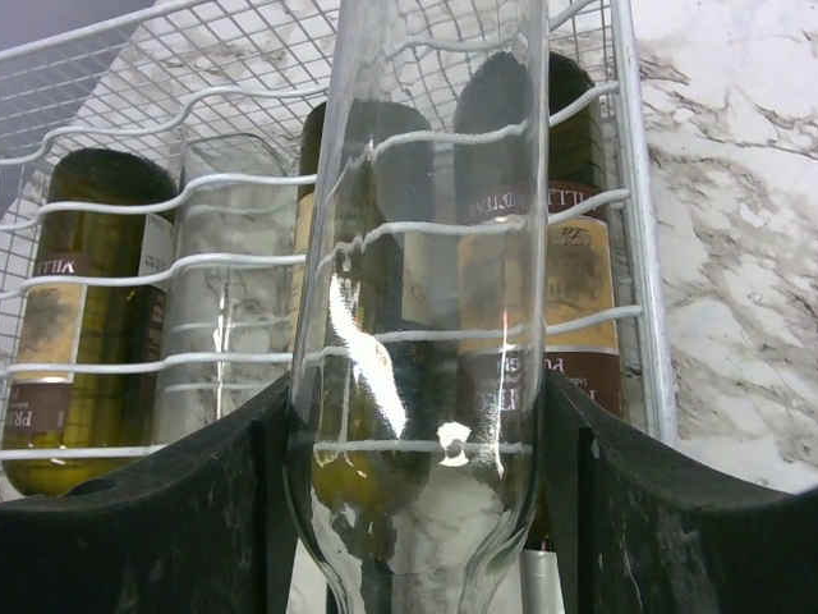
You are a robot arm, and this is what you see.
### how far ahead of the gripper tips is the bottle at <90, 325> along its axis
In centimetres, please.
11.2 cm

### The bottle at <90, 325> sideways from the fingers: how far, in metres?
left by 0.197 m

